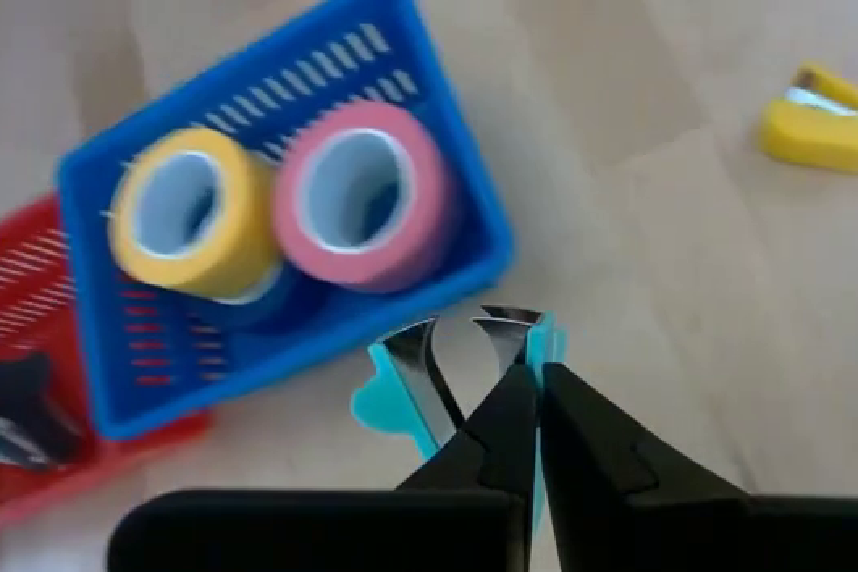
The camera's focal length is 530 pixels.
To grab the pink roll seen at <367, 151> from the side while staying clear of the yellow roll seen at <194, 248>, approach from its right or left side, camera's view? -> Right
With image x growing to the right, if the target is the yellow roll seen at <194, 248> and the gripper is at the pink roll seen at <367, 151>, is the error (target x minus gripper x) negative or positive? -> Negative
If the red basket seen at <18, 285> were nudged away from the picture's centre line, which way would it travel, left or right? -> Left
